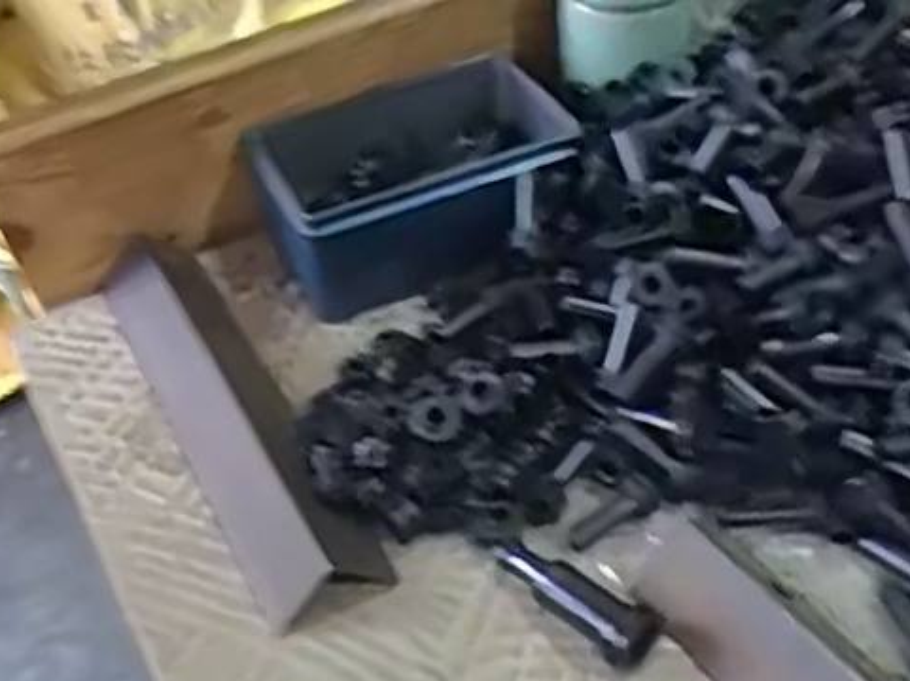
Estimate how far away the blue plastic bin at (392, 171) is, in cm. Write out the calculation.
Opposite edges: (268, 235), (580, 129)
Physical size ≈ 16.4 cm
Size in the image = √((580 − 268)² + (235 − 129)²) = 330 px
Focal length ≈ 1130 px
Depth = focal length × physical size ÷ size in the image = 1130 × 16.4 ÷ 330 = 56.2 cm
